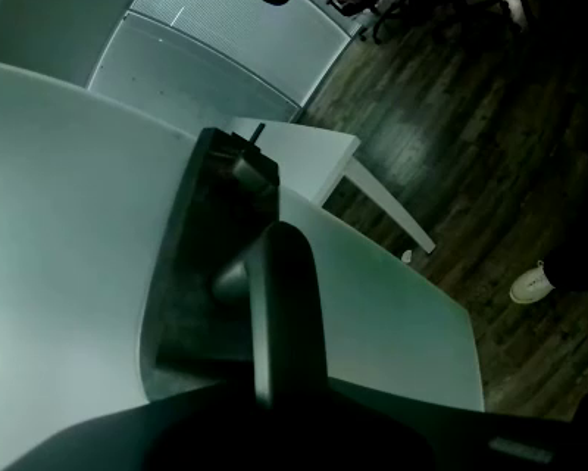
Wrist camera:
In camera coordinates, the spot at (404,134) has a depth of 1.32 m.
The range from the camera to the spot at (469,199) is 0.89 m.
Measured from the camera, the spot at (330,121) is 2.09 m away.
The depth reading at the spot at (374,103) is 1.65 m.
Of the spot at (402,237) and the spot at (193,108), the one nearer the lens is the spot at (402,237).
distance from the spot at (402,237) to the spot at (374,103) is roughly 1.21 m
